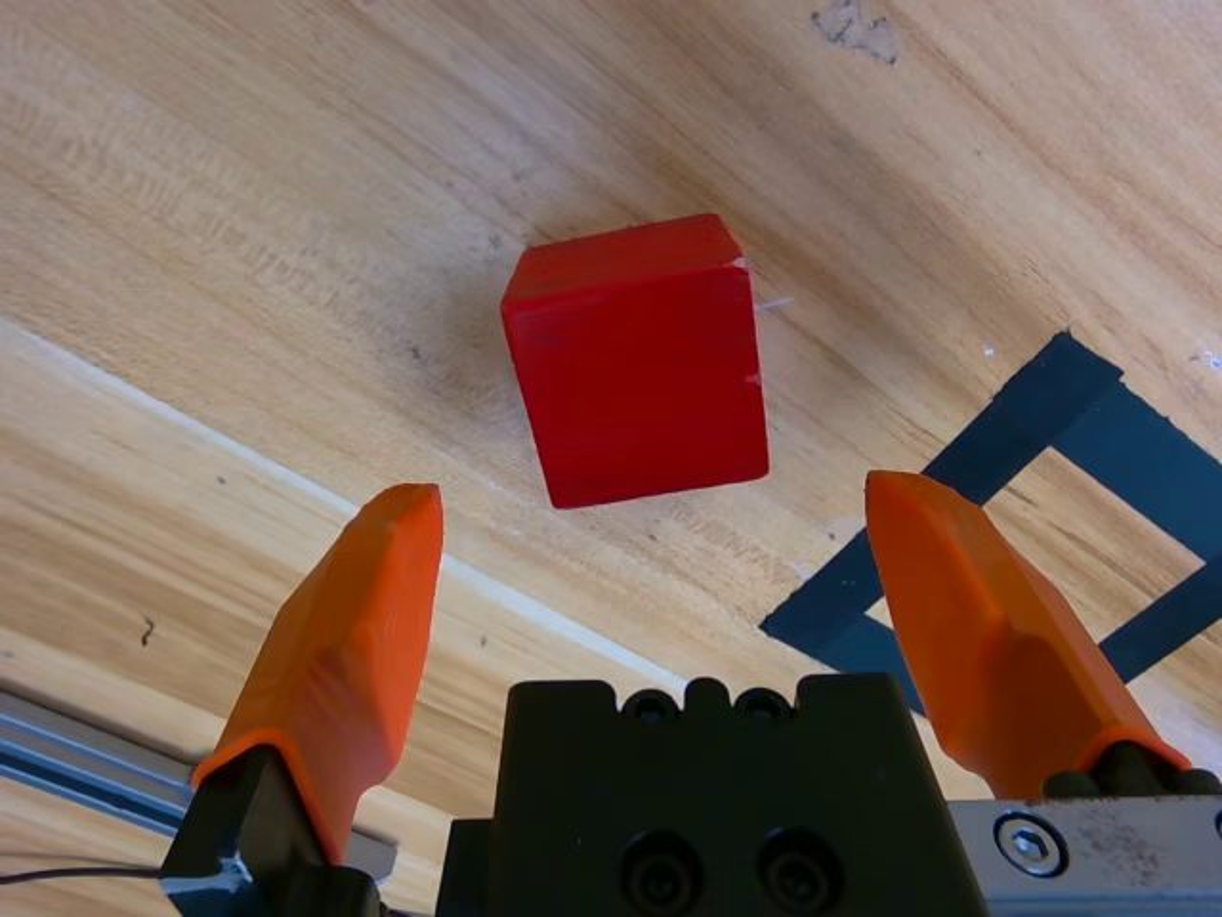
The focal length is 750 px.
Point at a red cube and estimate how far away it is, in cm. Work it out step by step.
Location: (631, 323)
Endpoints: (521, 384), (755, 341)
Size in the image = √((755 - 521)² + (384 - 341)²) = 238 px
True size ≈ 3.9 cm
Distance from the camera = focal length · true size / size in the image = 750 · 3.9 / 238 = 12.3 cm
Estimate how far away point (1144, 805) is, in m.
0.074
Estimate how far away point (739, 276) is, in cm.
11.6
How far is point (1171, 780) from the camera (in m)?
0.082
